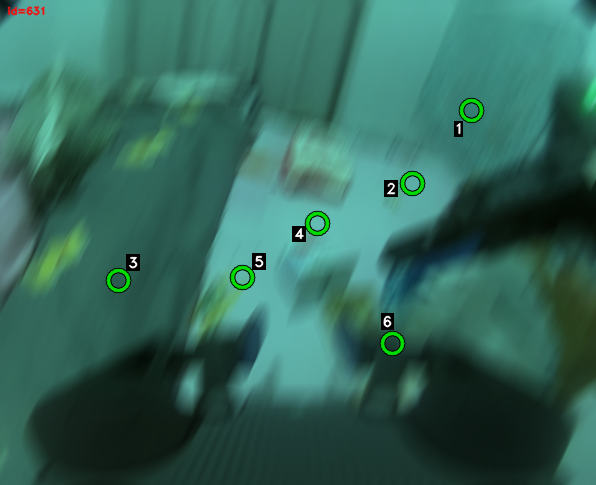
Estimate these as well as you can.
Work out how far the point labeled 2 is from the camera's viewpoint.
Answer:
Relative to the camera, the point labeled 2 sits at a depth of 0.585 m.
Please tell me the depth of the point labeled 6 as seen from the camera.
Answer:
The depth at the point labeled 6 is 0.092 m.
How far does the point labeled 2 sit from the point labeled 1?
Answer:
As the crow flies, the point labeled 1 to the point labeled 2 is 1.212 m.
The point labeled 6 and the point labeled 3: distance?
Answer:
As the crow flies, the point labeled 6 to the point labeled 3 is 0.207 m.
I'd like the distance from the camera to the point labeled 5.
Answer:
The distance between the lens and the point labeled 5 is 0.279 m.
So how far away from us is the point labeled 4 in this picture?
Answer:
From the lens, the point labeled 4 is about 0.387 m away.
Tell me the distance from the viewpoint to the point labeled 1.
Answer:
The camera is separated from the point labeled 1 by 1.239 m.
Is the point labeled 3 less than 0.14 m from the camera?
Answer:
no
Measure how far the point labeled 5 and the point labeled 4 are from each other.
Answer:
The real-world distance between the point labeled 5 and the point labeled 4 is approximately 0.152 m.
